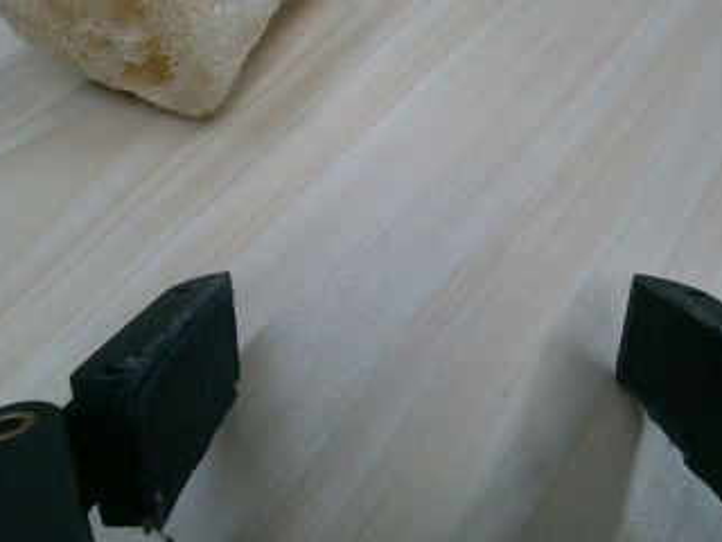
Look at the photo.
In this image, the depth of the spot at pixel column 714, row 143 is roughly 131 millimeters.
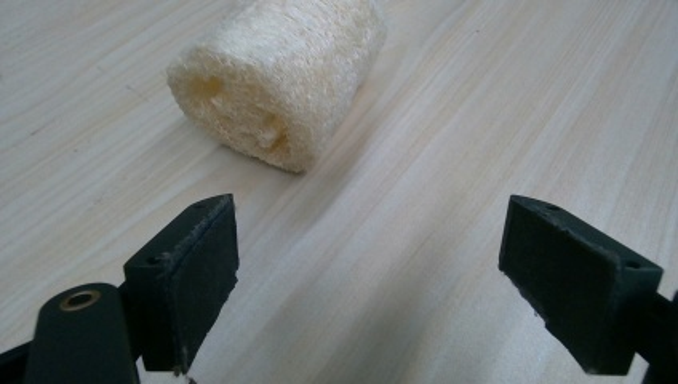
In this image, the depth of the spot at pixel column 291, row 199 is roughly 154 millimeters.
